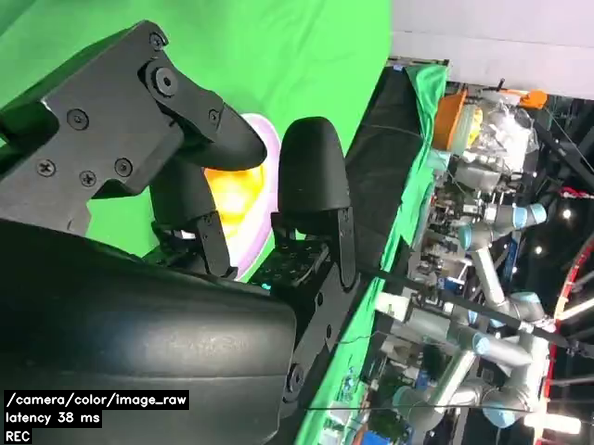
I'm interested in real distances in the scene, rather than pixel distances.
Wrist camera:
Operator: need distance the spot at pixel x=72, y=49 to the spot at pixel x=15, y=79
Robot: 3.5 centimetres
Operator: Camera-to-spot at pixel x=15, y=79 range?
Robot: 18.8 centimetres
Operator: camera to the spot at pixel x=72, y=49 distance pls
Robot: 20.6 centimetres
